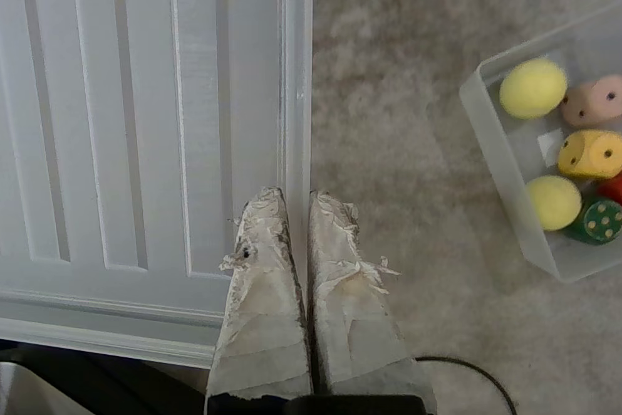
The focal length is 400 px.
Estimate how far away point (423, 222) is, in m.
0.523
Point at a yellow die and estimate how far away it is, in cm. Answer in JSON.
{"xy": [594, 152], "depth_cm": 44.8}
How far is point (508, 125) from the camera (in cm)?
50.1
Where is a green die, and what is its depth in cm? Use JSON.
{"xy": [594, 229], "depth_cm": 45.7}
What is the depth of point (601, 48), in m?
0.437
